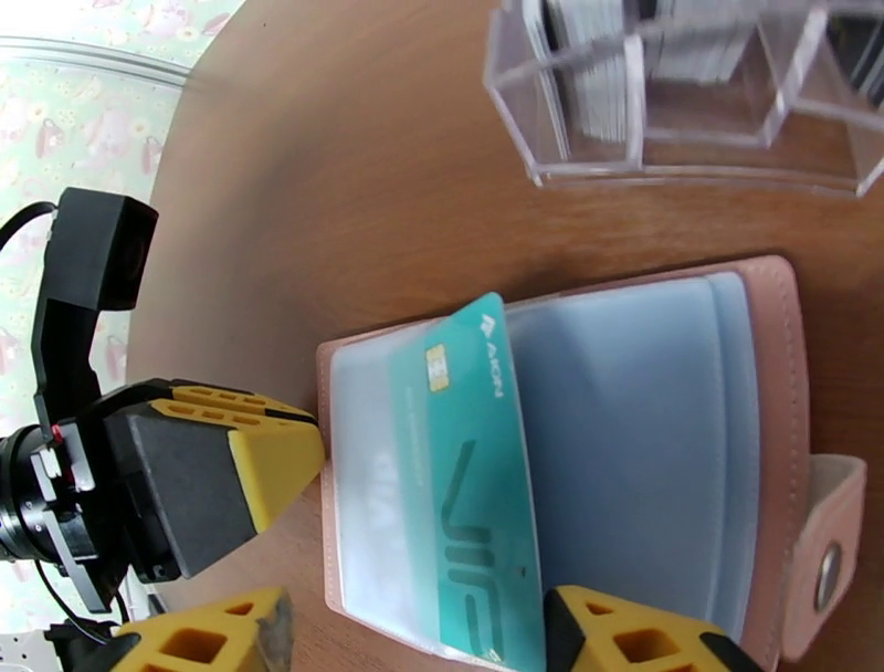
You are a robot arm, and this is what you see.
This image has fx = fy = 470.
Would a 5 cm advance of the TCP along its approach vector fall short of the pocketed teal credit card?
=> Nope
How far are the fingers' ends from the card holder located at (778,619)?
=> 8.0 cm
